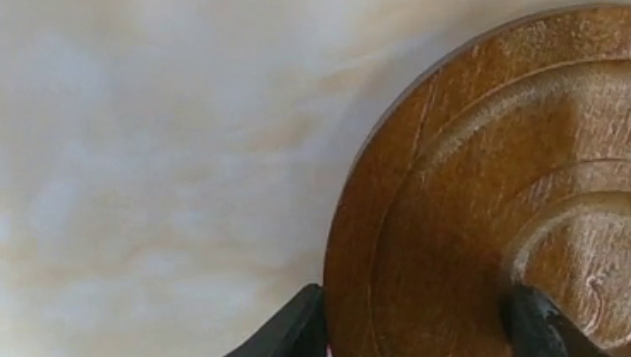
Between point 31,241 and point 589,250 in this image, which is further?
point 31,241

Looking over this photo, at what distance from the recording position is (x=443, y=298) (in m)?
0.143

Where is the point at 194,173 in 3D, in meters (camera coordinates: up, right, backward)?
(0.001, -0.023, -0.152)

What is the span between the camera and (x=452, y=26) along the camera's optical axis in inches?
5.43

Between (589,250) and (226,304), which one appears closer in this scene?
(589,250)

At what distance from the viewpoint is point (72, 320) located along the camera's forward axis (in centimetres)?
16.3

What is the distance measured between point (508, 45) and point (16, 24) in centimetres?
9.2

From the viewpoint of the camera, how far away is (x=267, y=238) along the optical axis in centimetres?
15.3

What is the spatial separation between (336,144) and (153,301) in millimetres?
52

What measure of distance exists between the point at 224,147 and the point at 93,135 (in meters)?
0.026

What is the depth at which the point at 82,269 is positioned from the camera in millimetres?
160

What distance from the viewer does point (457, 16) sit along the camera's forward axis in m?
0.137

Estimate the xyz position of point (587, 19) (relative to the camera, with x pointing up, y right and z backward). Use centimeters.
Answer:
(2.8, 4.9, -12.8)

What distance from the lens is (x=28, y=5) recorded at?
0.148m

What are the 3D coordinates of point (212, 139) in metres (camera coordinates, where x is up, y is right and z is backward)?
(0.008, -0.019, -0.149)

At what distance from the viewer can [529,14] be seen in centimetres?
13.6

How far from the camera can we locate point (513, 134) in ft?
0.441

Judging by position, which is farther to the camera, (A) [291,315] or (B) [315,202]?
(B) [315,202]

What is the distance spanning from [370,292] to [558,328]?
4.2 centimetres

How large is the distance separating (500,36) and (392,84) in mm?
23
